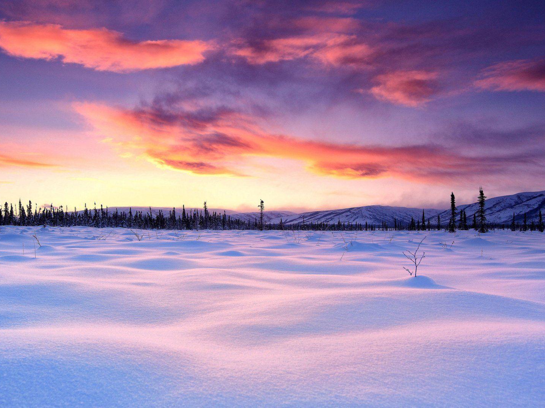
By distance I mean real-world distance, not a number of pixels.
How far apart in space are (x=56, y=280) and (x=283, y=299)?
2.71 m

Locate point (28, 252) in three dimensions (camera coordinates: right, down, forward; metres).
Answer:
(-5.71, 1.16, 6.95)

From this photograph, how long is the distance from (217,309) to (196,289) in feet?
2.77

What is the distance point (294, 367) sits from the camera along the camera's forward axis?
5.17 feet

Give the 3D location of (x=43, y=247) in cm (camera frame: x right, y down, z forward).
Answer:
(-597, 114, 774)

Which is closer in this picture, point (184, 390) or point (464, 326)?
point (184, 390)

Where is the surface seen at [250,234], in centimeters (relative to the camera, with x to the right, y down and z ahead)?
(-181, 249, 2450)

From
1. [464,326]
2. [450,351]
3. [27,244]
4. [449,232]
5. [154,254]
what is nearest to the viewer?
[450,351]

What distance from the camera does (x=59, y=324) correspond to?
7.70ft

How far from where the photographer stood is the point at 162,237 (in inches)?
586

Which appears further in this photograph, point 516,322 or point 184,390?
point 516,322

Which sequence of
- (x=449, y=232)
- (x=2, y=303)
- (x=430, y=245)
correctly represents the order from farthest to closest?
(x=449, y=232), (x=430, y=245), (x=2, y=303)

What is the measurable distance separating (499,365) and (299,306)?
1.55 m

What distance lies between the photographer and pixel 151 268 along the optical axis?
17.7ft

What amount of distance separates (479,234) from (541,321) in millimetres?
23846

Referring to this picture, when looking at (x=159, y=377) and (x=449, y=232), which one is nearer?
(x=159, y=377)

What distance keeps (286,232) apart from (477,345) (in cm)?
2356

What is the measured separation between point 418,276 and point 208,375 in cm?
347

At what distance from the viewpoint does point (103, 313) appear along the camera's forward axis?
2.73 m

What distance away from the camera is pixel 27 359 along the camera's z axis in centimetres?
136

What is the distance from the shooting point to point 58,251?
731cm

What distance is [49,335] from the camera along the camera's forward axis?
172 centimetres

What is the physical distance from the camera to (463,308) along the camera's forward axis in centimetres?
278
